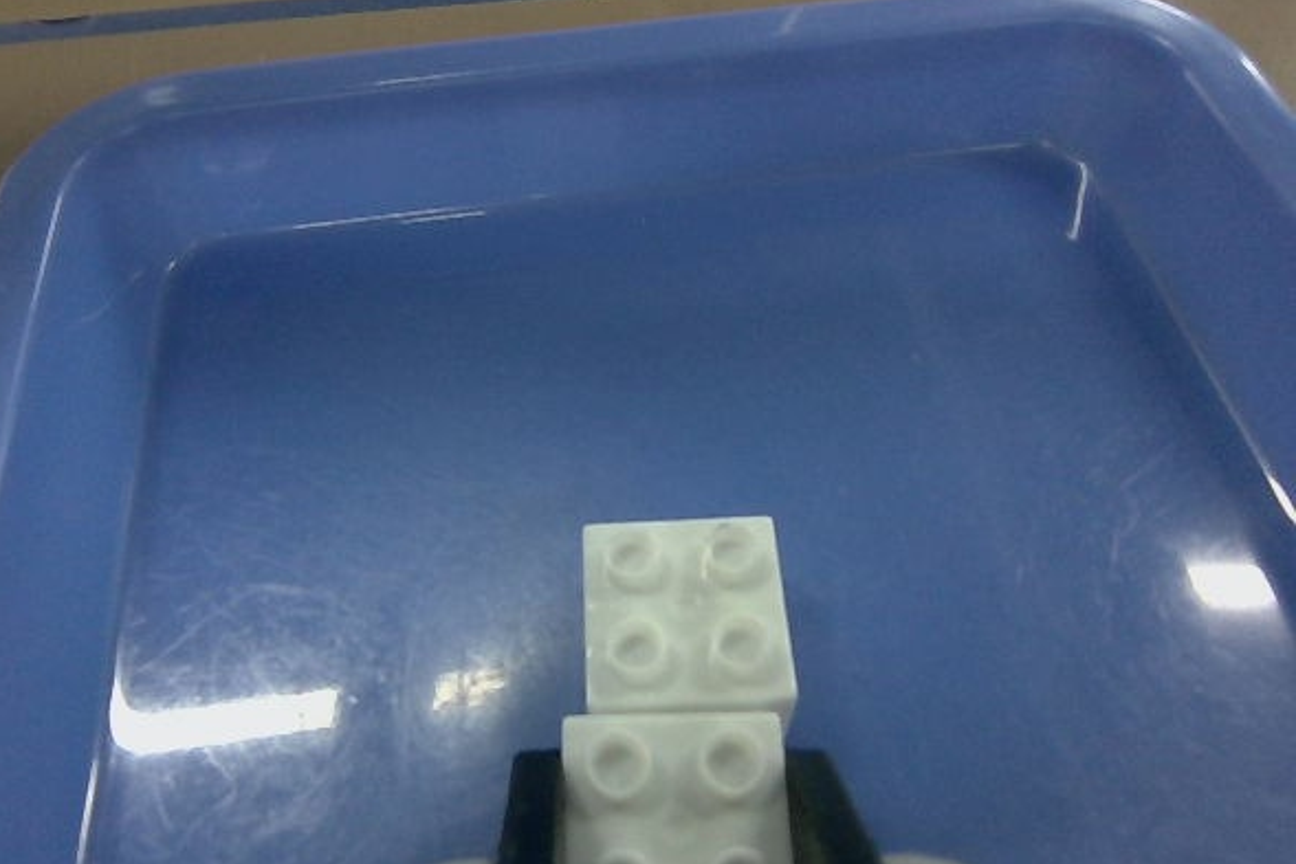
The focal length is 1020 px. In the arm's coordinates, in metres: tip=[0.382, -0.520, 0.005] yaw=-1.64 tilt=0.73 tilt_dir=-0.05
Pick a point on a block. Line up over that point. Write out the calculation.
Block: pixel (687, 612)
Spot straight below the gripper: (673, 821)
Gap right in the picture ≈ 0.003 m
Gap up in the picture ≈ 0.027 m
Picture right, in the arm's axes = (cos(yaw), sin(yaw)) = (cos(-1.64), sin(-1.64)) = (-0.069, -0.998)
Picture up, in the arm's axes = (-sin(yaw), cos(yaw)) = (0.998, -0.069)
Move = gap right × picture right + gap up × picture up = 0.003 × (-0.069, -0.998) + 0.027 × (0.998, -0.069) = (0.027, -0.005) m
Goal = tip + move = (0.382, -0.520) + (0.027, -0.005) = (0.409, -0.525) m
Distance to move = √(0.027² + (-0.005)²) = 0.027 m
Already lined up (within 0.02 m)? 0.027 ≥ 0.02, so no
